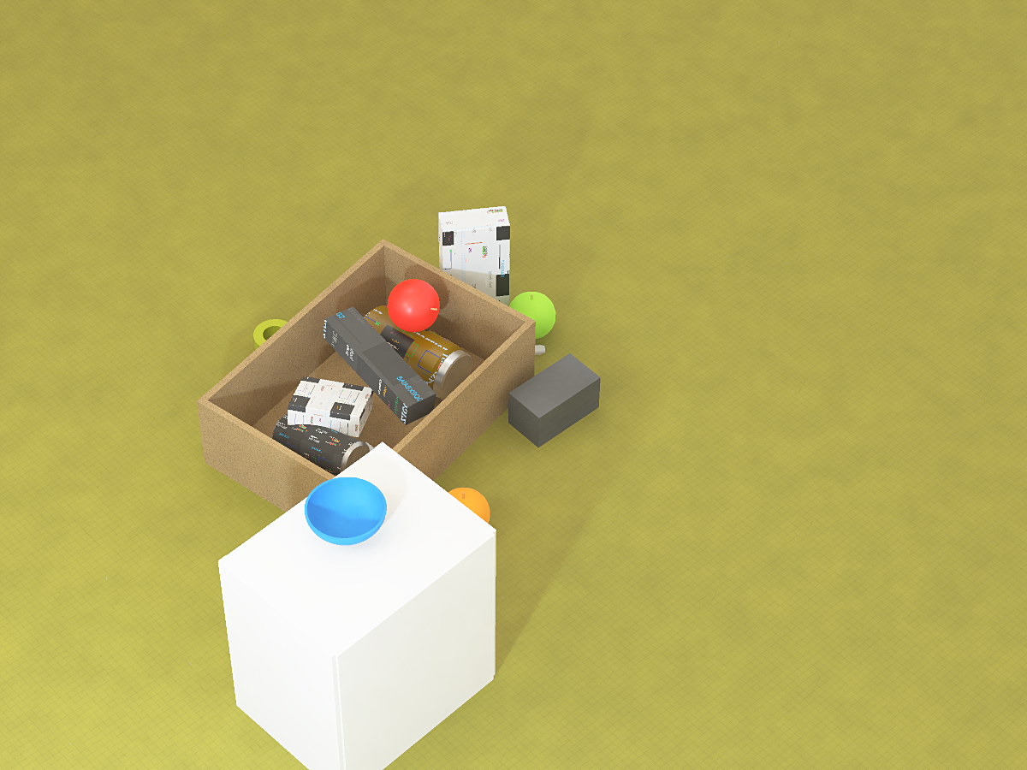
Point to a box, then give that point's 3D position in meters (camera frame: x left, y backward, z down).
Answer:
(477,249), at (0.049, -3.200, -0.183)

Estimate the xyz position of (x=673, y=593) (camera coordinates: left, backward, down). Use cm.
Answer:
(-20.2, -298.3, 26.3)

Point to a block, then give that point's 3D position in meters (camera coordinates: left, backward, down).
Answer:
[554,399], at (-0.054, -3.126, 0.020)

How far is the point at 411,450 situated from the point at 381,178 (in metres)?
0.636

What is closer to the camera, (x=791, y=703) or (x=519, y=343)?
(x=791, y=703)

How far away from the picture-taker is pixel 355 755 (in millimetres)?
2727

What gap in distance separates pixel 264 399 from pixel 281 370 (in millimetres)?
45

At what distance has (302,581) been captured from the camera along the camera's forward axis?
2638 mm

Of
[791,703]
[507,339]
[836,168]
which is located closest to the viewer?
[791,703]

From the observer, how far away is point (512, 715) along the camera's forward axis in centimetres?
285.4

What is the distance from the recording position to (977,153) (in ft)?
11.675

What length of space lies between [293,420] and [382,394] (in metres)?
0.121

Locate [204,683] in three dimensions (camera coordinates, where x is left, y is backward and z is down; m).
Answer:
(0.377, -2.881, 0.363)

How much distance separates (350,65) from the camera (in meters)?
3.683

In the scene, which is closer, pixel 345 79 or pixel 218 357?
pixel 218 357

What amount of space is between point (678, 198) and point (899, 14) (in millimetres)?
576

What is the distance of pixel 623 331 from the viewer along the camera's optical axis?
329.6cm

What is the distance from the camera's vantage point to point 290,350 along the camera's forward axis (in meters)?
3.155

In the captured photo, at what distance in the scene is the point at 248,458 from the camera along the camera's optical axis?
3041mm
